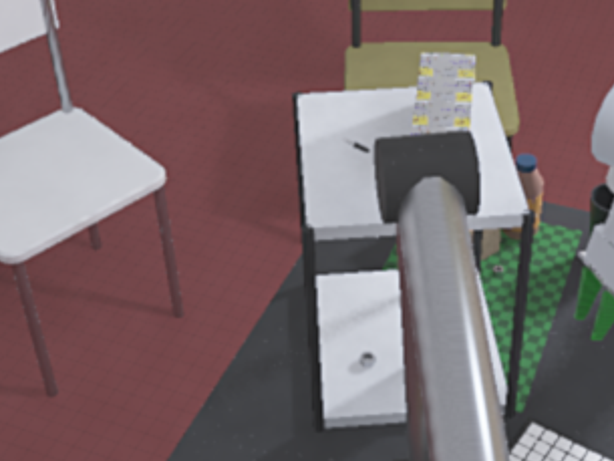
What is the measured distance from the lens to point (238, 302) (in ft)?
9.74

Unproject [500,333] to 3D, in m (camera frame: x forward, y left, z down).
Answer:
(1.523, -0.263, 0.140)

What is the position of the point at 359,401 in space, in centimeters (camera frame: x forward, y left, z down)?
(141.9, -6.6, 21.5)

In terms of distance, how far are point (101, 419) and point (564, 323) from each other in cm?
146.1

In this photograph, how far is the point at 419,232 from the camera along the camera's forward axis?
92.1cm

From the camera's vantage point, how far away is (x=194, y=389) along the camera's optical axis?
2.75 m

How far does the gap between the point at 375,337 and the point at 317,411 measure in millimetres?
165

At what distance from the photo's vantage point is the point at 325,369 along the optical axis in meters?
1.46

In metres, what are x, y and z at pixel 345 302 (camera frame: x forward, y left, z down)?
(1.557, -0.053, 0.100)

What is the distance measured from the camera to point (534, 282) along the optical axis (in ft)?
5.23

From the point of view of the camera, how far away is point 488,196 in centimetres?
123.1

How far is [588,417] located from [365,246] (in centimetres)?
43.3

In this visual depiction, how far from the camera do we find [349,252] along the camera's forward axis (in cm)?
166.5

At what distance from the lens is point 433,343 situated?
2.822ft

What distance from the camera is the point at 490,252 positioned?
163.9 cm
